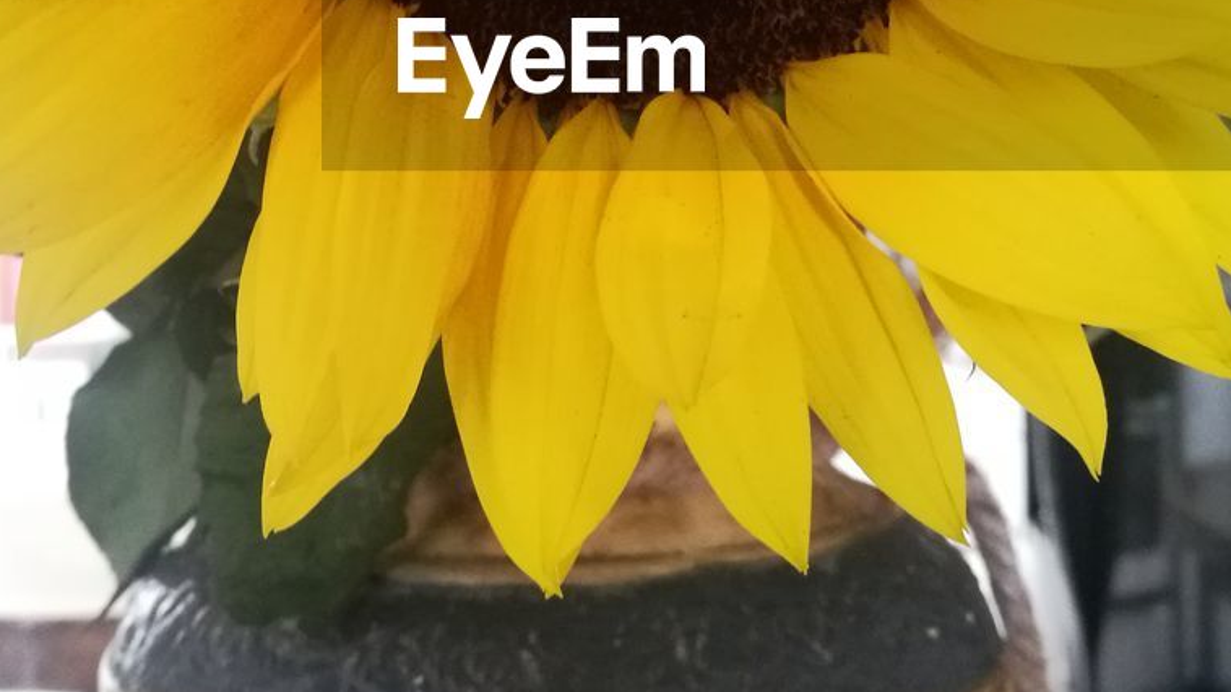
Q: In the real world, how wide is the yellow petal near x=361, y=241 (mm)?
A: 26 mm wide.
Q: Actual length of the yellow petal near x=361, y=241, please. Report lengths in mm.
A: Estimated 65 mm.
